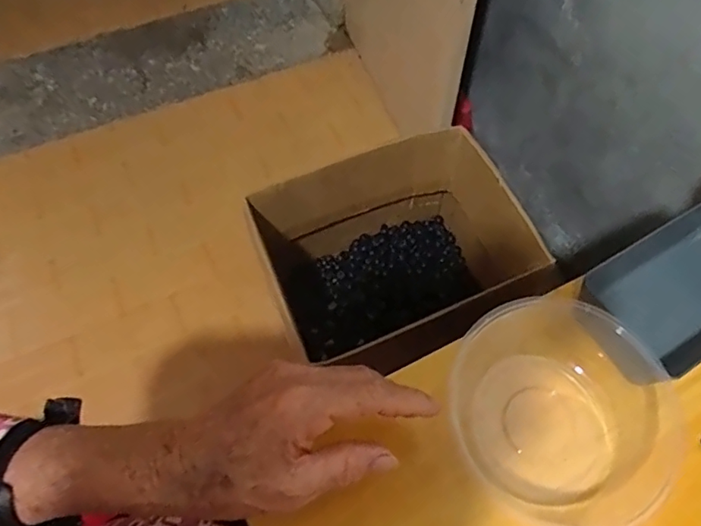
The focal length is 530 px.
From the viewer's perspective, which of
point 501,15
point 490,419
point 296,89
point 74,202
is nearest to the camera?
point 490,419

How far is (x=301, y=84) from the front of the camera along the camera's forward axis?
1.210m

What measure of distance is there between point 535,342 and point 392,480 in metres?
0.144

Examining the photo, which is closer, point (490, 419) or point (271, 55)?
point (490, 419)

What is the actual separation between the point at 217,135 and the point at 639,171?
83.6cm

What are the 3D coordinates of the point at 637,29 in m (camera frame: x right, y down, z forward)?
(0.365, -0.297, 0.637)

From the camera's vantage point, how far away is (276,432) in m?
0.270

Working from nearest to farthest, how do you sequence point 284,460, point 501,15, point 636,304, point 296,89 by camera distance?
point 284,460, point 636,304, point 501,15, point 296,89

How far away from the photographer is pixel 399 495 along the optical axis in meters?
0.349

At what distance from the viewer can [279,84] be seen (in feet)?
3.970

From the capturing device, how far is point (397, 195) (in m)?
0.883

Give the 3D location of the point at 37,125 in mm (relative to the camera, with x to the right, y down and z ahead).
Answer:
(-652, -290, 1162)

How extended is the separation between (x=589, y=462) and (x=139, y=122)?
3.535ft

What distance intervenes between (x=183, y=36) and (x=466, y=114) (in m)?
0.742

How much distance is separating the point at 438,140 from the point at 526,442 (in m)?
0.557

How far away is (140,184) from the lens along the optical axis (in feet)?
3.596

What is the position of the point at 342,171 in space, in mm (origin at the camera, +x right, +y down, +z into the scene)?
(-10, -135, 782)

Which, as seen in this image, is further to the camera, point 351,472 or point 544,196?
point 544,196

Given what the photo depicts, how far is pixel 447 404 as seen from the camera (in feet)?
1.208

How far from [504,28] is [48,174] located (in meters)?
0.910

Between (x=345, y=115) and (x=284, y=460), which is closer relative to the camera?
(x=284, y=460)

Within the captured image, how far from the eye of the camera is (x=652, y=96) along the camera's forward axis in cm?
65.7

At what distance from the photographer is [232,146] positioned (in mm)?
1161
